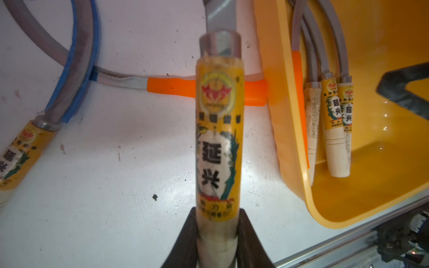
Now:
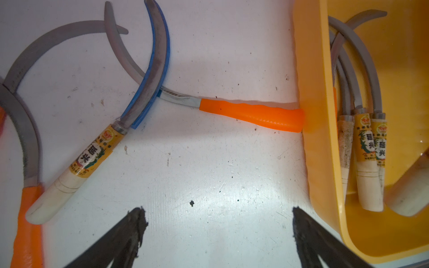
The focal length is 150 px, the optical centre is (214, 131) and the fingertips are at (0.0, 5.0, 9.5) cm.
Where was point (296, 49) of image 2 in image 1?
[255, 10]
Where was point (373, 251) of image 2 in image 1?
[338, 216]
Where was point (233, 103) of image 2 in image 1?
[187, 80]
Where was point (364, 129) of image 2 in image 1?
[330, 95]
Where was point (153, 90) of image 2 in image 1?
[83, 72]
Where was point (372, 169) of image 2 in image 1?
[339, 135]
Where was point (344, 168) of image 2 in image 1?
[312, 139]
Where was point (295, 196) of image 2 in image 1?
[267, 172]
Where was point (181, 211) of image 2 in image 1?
[143, 207]
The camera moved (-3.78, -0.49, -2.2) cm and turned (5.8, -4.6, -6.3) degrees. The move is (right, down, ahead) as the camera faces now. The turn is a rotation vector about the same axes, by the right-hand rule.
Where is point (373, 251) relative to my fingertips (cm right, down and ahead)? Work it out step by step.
Match in image 1: (338, 216)
Lens distortion: small
Corrected for the turn = (338, 216) rotated by (-5.8, 4.6, 6.3) degrees = (358, 261)
Disparity in x = 358 - 373 = -15 px
Pixels from centre = 358 - 214 = 144 px
Depth = (focal length × move right - pixels from centre × move ahead) / disparity = (150 × (-3.78) - 144 × (-2.2)) / (-15) = (-567 - (-316.8)) / (-15) = -250.2 / (-15) = 16.7 cm
Right of the camera ≈ 17.7 cm
Down from the camera ≈ 12.5 cm
Offset = (right, down, depth) - fingertips = (17.7, 12.5, 16.7) - (0.0, 5.0, 9.5) = (17.7, 7.5, 7.2) cm
Between the fingers? no
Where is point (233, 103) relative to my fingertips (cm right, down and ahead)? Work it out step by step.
Match in image 1: (187, 80)
Lens distortion: small
Corrected for the turn = (187, 80) rotated by (-5.8, 4.6, 6.3) degrees = (205, 95)
Disparity in x = 205 - 233 = -28 px
Pixels from centre = 205 - 214 = -9 px
Depth = (focal length × move right - pixels from centre × move ahead) / disparity = (150 × (-3.78) - (-9) × (-2.2)) / (-28) = (-567 - 19.8) / (-28) = -586.8 / (-28) = 21.0 cm
Right of the camera ≈ 2.6 cm
Down from the camera ≈ -3.7 cm
Offset = (right, down, depth) - fingertips = (2.6, -3.7, 21.0) - (0.0, 5.0, 9.5) = (2.6, -8.7, 11.5) cm
Between the fingers? no
